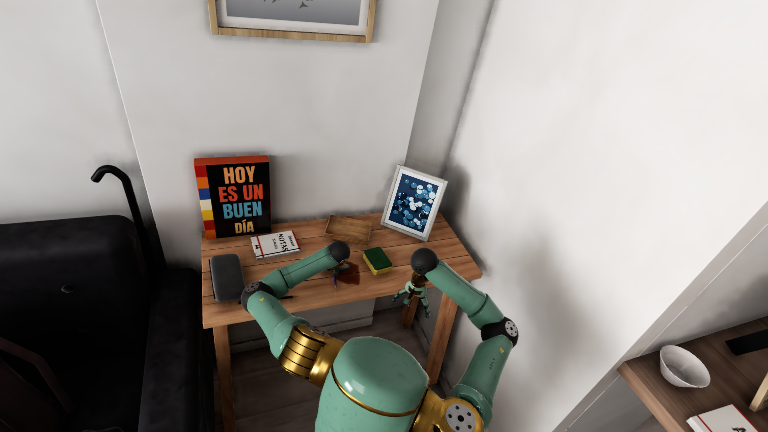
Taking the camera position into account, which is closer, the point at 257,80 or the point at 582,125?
the point at 582,125

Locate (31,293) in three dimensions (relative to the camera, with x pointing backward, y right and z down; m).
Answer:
(-1.078, -0.955, 0.210)

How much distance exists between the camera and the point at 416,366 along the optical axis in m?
0.760

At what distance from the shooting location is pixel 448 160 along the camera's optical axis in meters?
1.613

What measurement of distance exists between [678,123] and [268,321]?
954 mm

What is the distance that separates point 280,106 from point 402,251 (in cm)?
63.3

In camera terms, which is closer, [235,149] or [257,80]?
[257,80]

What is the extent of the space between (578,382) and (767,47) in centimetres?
85.8

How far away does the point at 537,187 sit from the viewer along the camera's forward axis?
1160mm

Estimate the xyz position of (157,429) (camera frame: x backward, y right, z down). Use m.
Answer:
(-0.978, -0.557, 0.525)

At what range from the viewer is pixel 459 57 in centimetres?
134.3

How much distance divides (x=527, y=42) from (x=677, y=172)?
56.4 centimetres

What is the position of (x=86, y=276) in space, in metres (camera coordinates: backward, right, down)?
(-1.108, -0.828, 0.168)

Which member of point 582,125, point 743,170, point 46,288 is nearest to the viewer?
point 743,170

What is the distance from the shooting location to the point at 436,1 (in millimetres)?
1133

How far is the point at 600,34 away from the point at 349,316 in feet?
5.063

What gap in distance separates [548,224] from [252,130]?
90.9 cm

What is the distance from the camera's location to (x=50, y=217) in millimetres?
1218

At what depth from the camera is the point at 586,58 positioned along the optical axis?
963 millimetres

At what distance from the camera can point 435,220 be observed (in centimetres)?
158.9

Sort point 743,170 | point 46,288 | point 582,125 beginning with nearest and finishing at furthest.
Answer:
1. point 743,170
2. point 582,125
3. point 46,288

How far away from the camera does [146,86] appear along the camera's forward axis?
102.1 centimetres

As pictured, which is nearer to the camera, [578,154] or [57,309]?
[578,154]
